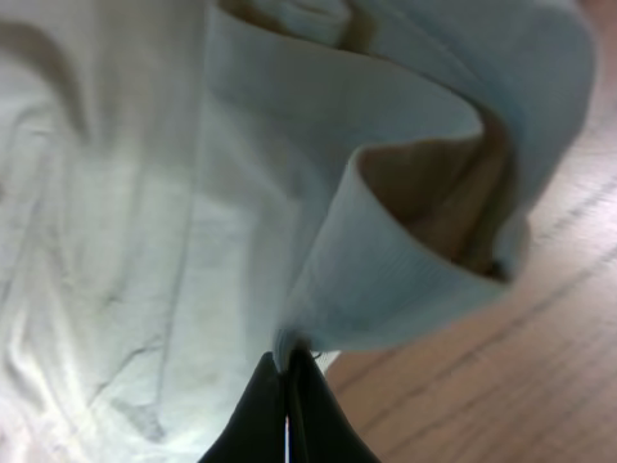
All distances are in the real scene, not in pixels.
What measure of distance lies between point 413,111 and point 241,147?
5.0cm

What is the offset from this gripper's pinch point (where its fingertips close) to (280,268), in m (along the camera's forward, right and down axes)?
(0.049, -0.004, -0.022)

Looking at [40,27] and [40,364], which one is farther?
[40,364]

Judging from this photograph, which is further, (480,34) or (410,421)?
(410,421)

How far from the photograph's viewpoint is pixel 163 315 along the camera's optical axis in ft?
0.58

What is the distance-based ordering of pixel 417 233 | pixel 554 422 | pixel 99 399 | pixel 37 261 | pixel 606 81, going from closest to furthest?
1. pixel 606 81
2. pixel 417 233
3. pixel 554 422
4. pixel 37 261
5. pixel 99 399

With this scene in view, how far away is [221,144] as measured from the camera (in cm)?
12.6

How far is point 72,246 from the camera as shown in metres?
0.18

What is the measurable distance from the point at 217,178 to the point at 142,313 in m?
0.09

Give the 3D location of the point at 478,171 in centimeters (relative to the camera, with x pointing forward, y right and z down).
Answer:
(10.5, 4.2, -1.5)

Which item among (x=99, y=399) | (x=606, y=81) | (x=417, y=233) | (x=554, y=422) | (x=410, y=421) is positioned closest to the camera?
(x=606, y=81)

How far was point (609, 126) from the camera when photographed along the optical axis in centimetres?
9.1

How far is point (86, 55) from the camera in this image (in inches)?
4.83

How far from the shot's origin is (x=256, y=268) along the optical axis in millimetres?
148

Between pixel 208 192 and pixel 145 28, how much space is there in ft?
0.17

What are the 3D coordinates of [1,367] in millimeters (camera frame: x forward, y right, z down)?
(271, -210, 93)

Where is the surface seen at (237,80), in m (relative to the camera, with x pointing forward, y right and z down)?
(0.112, -0.020, -0.041)

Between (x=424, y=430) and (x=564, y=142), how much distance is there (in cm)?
11.7

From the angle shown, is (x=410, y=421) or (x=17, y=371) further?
(x=17, y=371)

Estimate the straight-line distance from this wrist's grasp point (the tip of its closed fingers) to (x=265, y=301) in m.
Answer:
0.06

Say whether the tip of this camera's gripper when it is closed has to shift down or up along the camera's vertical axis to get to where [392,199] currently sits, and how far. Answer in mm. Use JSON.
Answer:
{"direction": "up", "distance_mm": 43}

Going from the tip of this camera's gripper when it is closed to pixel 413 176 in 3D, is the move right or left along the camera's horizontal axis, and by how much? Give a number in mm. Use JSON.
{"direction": "right", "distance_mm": 33}

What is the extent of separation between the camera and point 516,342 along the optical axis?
12.7 centimetres

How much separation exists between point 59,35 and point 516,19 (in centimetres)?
12.4

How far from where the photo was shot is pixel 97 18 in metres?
0.11

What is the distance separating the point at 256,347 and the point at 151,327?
5.4cm

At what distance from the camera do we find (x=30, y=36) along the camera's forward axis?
0.12 m
